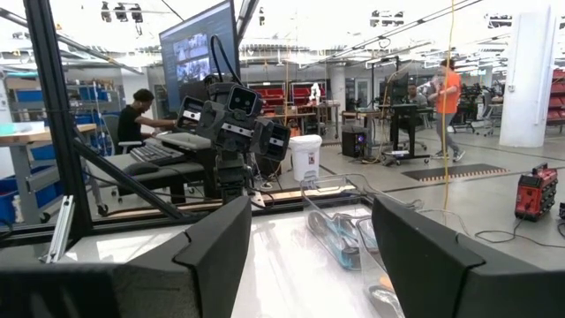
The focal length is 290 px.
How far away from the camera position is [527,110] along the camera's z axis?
16.008 ft

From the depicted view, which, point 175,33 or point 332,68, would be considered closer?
point 175,33

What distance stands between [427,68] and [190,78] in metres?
5.695

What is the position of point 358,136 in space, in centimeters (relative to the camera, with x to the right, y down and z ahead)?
(132.2, -42.4, 513.9)

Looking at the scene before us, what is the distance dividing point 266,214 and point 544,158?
570.0 cm

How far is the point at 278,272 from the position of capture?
1.668ft

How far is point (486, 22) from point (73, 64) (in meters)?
7.551

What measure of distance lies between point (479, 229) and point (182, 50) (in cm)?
266.3

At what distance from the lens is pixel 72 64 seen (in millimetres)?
4775

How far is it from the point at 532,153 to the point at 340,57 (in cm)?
384.3

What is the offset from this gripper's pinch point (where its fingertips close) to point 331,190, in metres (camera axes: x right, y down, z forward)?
(0.134, 0.078, 0.791)

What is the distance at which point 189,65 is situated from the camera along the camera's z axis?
4.266 feet

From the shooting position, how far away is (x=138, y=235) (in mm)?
681

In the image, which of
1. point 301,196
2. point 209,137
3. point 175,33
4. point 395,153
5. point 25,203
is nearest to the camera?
point 209,137

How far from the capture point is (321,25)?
17.851 feet

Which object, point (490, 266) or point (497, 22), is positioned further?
point (497, 22)

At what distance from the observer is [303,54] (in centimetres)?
553.5

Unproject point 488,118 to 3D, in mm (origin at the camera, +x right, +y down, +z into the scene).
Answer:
(4140, -839, 5743)

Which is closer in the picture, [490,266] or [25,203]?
[490,266]

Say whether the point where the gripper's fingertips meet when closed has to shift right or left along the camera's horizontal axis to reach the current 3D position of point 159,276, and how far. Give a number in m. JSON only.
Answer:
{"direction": "left", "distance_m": 0.030}

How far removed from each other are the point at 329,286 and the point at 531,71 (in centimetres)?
616.3

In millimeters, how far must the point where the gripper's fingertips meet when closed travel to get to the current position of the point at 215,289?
51

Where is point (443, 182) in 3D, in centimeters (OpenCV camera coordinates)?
(205.5, 29.3, 367.8)

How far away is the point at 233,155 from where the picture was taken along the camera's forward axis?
698 mm

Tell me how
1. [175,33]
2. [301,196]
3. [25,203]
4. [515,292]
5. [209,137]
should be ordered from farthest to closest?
[25,203], [175,33], [301,196], [209,137], [515,292]

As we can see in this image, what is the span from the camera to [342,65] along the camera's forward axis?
575.5 centimetres

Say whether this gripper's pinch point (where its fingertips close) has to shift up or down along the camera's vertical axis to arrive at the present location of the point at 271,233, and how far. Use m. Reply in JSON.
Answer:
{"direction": "down", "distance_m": 0.153}
